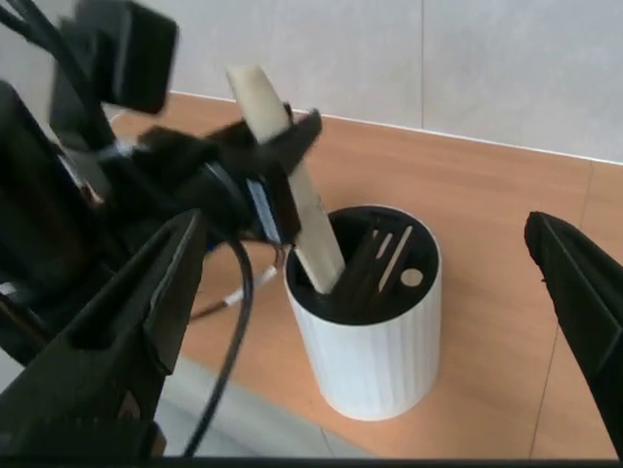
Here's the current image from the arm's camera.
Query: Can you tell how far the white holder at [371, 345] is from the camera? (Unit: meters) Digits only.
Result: 0.384
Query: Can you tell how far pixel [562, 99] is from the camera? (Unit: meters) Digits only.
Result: 0.670
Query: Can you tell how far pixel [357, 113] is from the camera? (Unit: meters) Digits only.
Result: 0.907
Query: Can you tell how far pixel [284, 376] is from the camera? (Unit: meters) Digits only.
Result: 0.569
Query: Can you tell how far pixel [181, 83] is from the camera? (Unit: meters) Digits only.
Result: 1.118
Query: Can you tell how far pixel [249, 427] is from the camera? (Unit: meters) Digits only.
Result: 0.652
